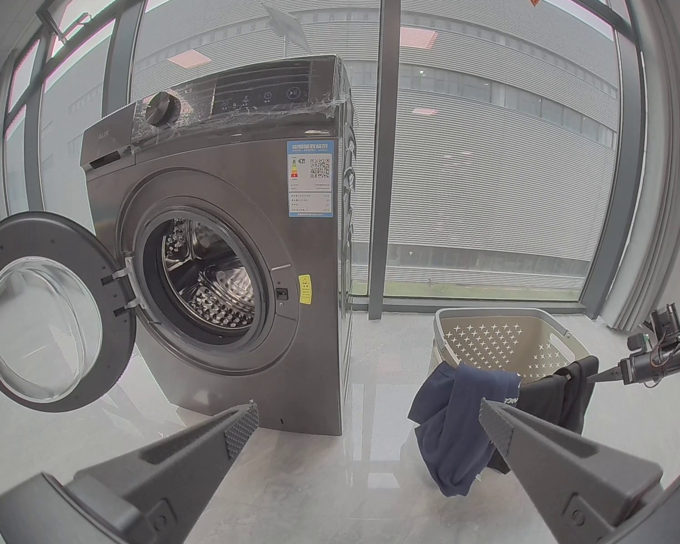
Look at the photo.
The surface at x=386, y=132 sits 84.0 cm from the camera.
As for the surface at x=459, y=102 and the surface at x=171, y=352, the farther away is the surface at x=459, y=102.
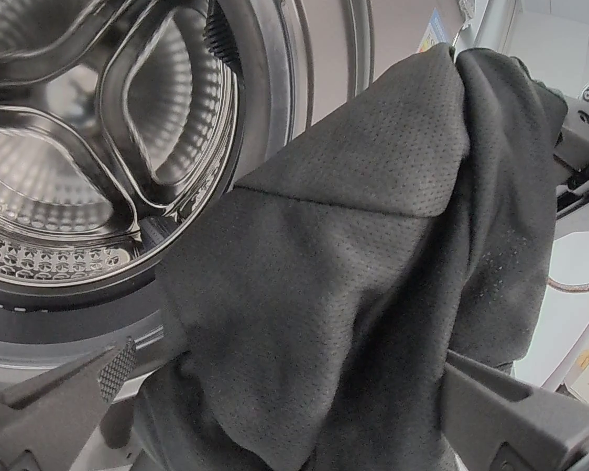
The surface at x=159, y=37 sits 30.5 cm from the camera.
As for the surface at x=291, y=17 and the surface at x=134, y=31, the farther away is the surface at x=134, y=31.
